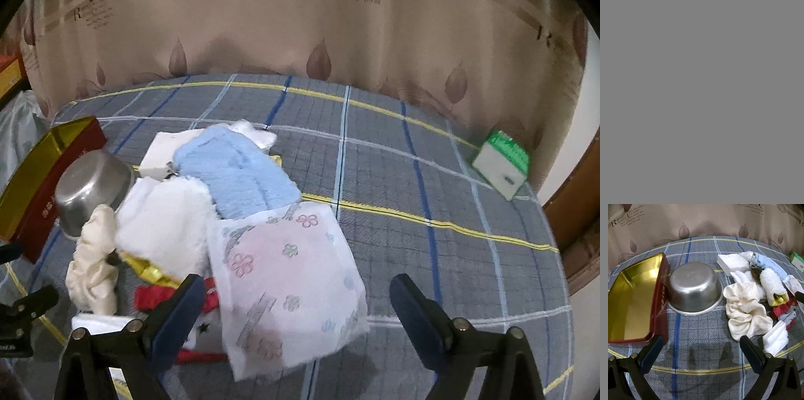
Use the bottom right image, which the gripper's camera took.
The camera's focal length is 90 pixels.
**Question:** Looking at this photo, what's the depth of the point at (x=694, y=367)?
**Answer:** around 11 cm

**Question:** How far from the camera would you say the tin seen at (x=627, y=303) is?
**Answer:** around 18 cm

**Question:** From where this photo was taken, how far away is the point at (x=765, y=259)?
**Answer:** around 17 cm

**Question:** which of the point at (x=758, y=328) and the point at (x=632, y=304) does the camera see from farther away
**Answer:** the point at (x=632, y=304)

**Question:** how much farther is the point at (x=712, y=241) compared to the point at (x=650, y=304)
**Answer:** around 15 cm

**Question:** Work out how far the point at (x=708, y=236) is from the camera's viewpoint.
**Answer:** around 35 cm

